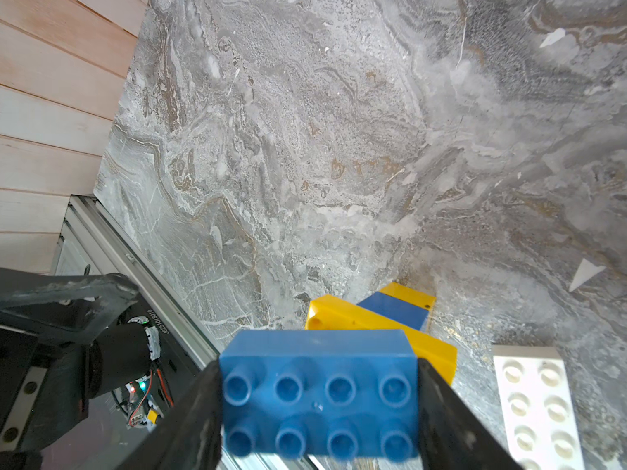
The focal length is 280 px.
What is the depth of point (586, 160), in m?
0.158
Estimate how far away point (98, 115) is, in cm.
45.1
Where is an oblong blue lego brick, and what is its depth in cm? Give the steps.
Position in the image: (370, 359)
Edge pixels: (249, 396), (416, 395)
Size in pixels = √((416 - 249)² + (396 - 395)²) = 167 px
Actual size ≈ 4.9 cm
Depth = focal length × actual size / size in pixels = 280 × 4.9 / 167 = 8.2 cm
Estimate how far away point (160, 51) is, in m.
0.370
